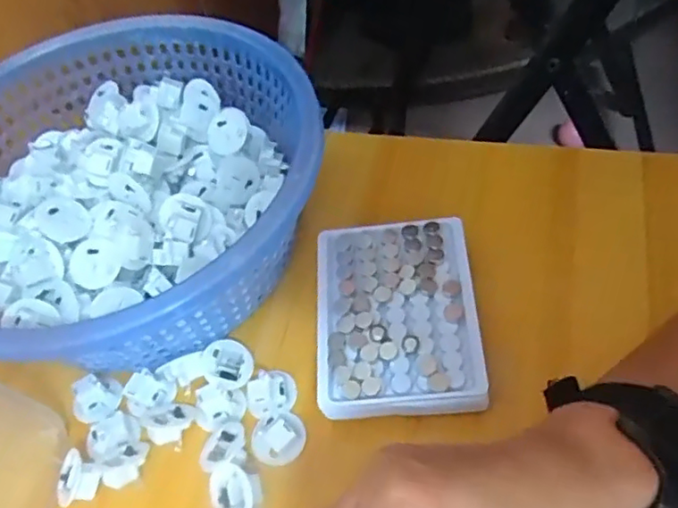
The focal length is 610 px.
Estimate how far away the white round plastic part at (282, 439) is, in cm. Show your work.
Opposite edges: (250, 439), (306, 439)
Physical span: about 3.4 cm
Span in pixels = 306 - 250 = 56 px
Distance = focal length * physical span / span in pixels = 610 * 3.4 / 56 = 37.0 cm
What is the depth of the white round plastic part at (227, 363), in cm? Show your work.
Opposite edges: (201, 363), (254, 363)
Physical span: about 3.4 cm
Span in pixels = 254 - 201 = 53 px
Distance = focal length * physical span / span in pixels = 610 * 3.4 / 53 = 39.1 cm
